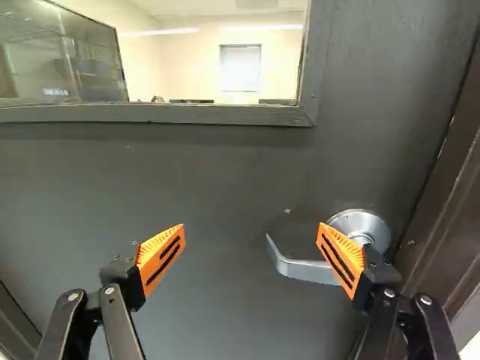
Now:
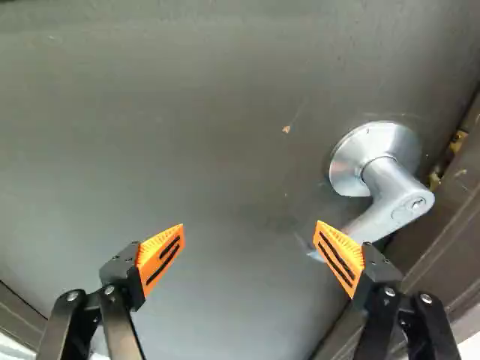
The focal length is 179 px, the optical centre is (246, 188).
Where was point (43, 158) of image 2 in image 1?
[104, 215]
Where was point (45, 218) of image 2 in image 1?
[90, 259]
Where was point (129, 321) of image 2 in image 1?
on the gripper
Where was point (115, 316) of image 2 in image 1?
on the gripper
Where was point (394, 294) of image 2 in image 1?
on the gripper
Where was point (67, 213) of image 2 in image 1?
[111, 256]
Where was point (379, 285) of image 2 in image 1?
on the gripper
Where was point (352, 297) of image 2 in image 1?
on the gripper
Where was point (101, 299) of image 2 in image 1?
on the gripper
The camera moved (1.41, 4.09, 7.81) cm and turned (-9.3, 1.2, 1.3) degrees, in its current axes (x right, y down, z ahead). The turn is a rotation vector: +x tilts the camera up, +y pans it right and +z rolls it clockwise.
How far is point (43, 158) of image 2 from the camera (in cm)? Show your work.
In image 1: (104, 215)
Lens distortion: too large to triangulate
Depth ≈ 22.2 cm
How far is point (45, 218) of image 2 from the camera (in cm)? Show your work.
In image 1: (90, 259)
Lens distortion: too large to triangulate
Depth ≈ 28.0 cm
